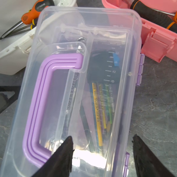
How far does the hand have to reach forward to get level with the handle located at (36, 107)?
3.3 cm.
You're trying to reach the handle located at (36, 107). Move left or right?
Looks like left.
